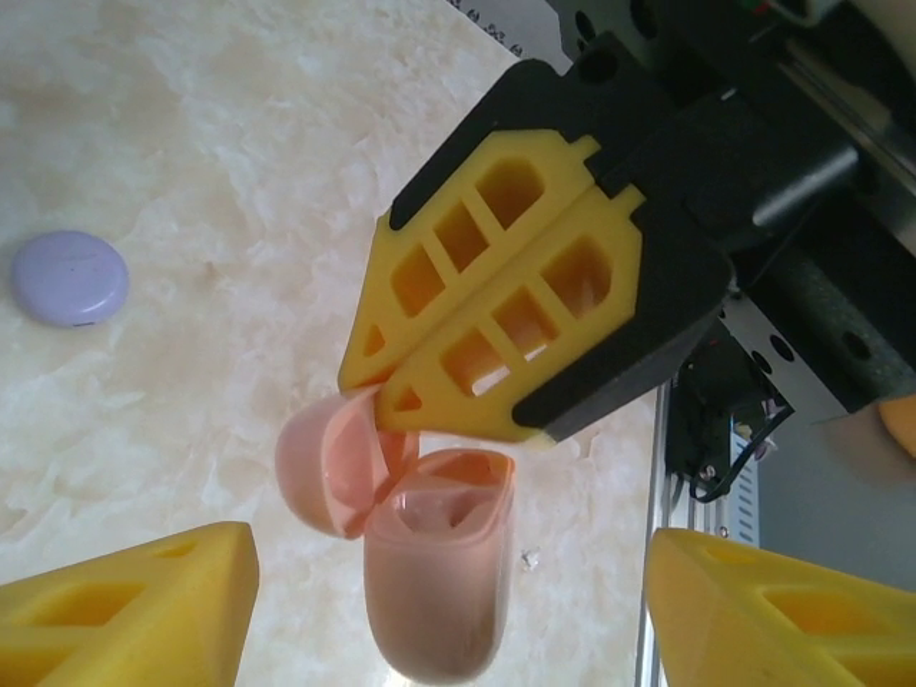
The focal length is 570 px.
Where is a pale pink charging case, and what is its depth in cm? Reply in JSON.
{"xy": [434, 515], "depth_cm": 8.8}
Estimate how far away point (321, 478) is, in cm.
8.7
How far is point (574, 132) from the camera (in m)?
0.09
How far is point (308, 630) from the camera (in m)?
0.29
